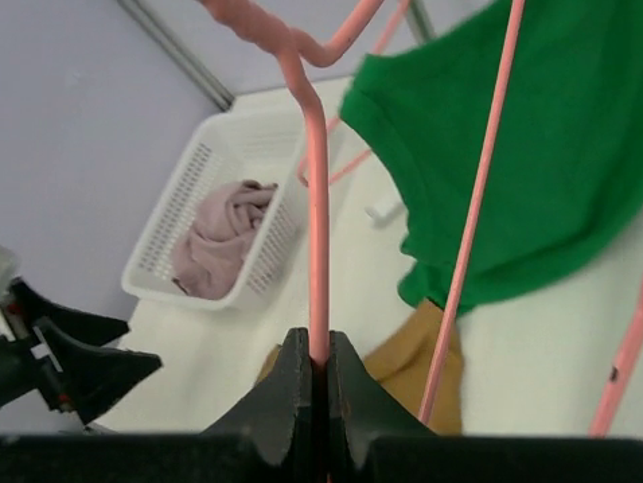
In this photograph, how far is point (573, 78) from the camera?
0.399 metres

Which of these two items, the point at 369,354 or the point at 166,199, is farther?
the point at 166,199

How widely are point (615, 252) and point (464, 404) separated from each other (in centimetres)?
23.3

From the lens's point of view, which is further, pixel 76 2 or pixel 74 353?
pixel 76 2

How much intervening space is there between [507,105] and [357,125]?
120mm

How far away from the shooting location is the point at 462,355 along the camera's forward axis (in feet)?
1.949

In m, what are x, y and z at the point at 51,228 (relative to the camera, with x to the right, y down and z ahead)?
(-0.449, -0.022, 0.879)

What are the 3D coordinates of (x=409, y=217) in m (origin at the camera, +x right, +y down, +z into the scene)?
(0.075, -0.020, 0.453)

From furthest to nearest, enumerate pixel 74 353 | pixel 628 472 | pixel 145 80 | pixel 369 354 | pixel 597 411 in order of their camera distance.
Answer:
pixel 145 80, pixel 369 354, pixel 597 411, pixel 74 353, pixel 628 472

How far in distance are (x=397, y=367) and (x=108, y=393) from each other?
0.316 meters

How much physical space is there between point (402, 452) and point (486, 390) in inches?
22.68

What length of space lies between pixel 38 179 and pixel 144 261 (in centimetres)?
21.7

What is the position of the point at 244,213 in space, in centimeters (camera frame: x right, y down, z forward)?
(-11.7, -4.2, 80.1)

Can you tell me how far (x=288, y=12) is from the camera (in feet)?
2.932

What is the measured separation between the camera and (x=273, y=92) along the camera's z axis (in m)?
1.086

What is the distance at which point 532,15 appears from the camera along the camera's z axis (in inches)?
14.20

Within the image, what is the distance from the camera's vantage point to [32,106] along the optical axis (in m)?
0.851

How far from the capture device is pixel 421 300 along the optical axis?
2.086ft

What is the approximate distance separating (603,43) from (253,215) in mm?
536

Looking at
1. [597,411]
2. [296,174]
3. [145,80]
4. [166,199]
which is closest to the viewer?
[597,411]

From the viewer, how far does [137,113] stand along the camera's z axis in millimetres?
1007

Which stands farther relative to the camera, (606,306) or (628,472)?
(606,306)

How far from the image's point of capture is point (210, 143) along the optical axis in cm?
95.7
